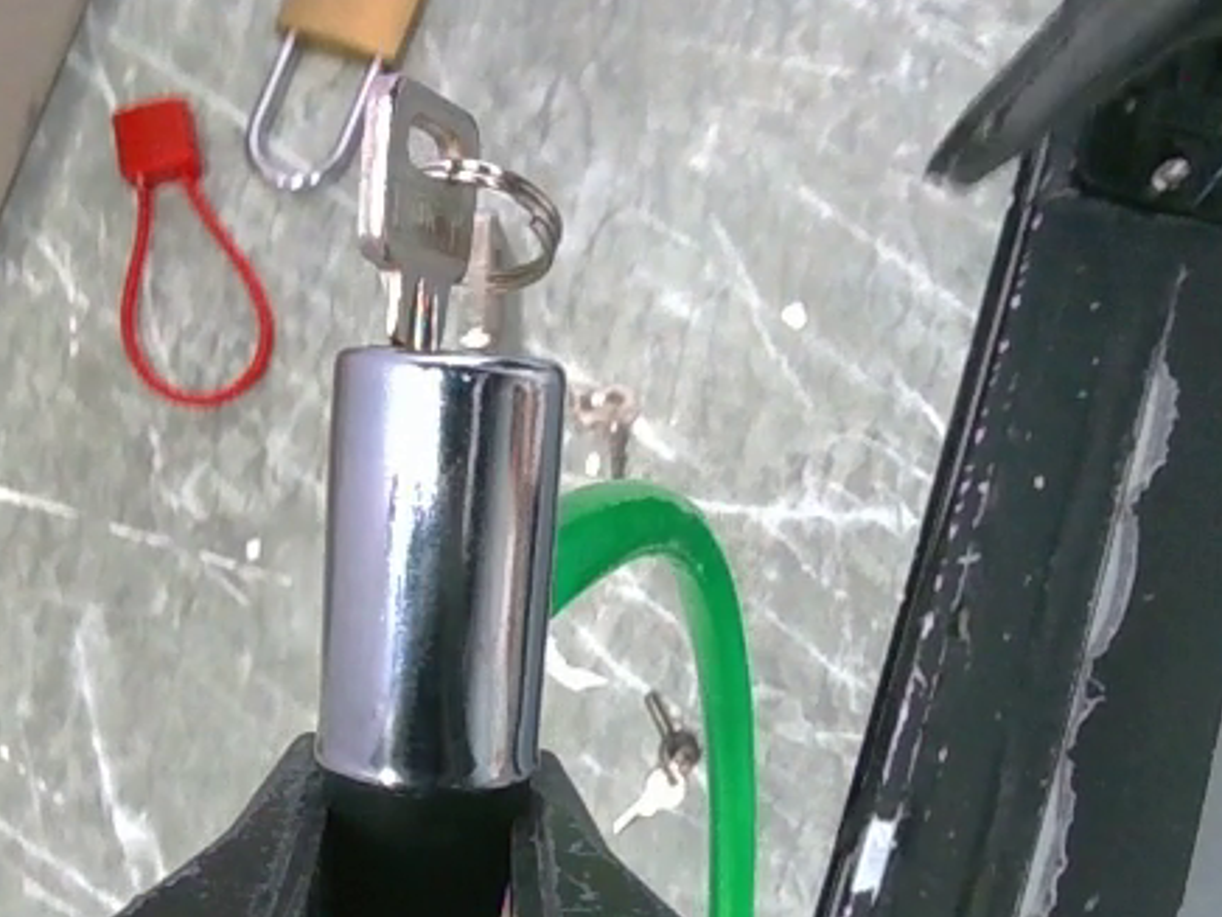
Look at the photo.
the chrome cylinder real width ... 2.0 centimeters
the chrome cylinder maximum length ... 3.9 centimeters
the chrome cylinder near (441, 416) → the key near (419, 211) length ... 2.0 centimeters
